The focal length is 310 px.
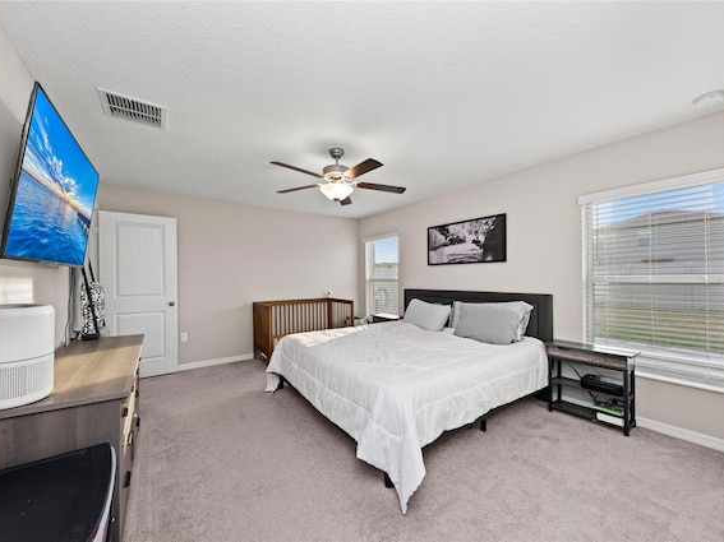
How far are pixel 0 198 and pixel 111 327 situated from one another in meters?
2.88

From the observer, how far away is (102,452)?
120cm

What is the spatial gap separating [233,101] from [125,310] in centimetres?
319

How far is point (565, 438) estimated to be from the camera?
98.2 inches

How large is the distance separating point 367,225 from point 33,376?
517 centimetres

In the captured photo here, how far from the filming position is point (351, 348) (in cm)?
283

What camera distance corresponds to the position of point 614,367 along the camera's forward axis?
2609mm

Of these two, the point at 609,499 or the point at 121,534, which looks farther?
the point at 609,499

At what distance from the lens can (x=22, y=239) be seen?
1.38m

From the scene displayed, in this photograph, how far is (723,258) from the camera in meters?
2.36

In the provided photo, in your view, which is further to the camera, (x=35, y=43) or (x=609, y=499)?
(x=609, y=499)

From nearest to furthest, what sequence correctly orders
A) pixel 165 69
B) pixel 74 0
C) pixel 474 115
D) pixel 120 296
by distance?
1. pixel 74 0
2. pixel 165 69
3. pixel 474 115
4. pixel 120 296

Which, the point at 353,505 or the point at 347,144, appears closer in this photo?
the point at 353,505

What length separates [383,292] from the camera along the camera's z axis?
18.7ft

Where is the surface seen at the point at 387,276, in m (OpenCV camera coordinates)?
(0.45, 0.09, 5.61)

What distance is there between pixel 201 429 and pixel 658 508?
3.13 metres

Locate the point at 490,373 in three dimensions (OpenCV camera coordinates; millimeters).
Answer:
(1020, 811, 2496)

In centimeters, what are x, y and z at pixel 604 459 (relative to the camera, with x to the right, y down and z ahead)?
(169, 132, 221)

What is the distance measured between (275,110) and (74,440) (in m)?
2.14

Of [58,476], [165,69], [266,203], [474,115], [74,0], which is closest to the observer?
[58,476]

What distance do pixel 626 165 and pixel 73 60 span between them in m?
4.09

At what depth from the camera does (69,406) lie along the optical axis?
1240 millimetres

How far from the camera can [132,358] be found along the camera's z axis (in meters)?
1.95
